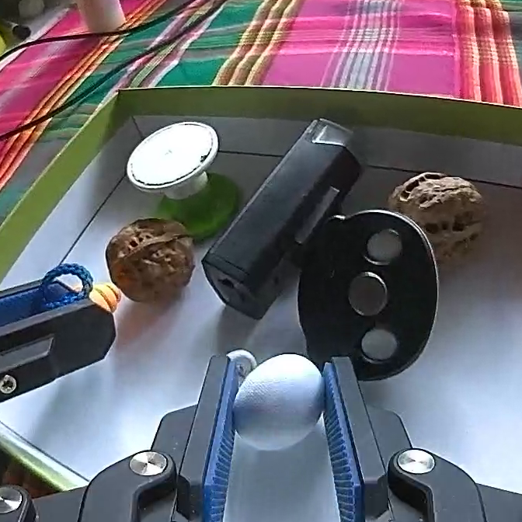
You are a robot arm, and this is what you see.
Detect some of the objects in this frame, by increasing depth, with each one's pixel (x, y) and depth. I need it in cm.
black oval plastic object: [368, 285]; 12.2 cm
black rectangular device: [248, 264]; 13.2 cm

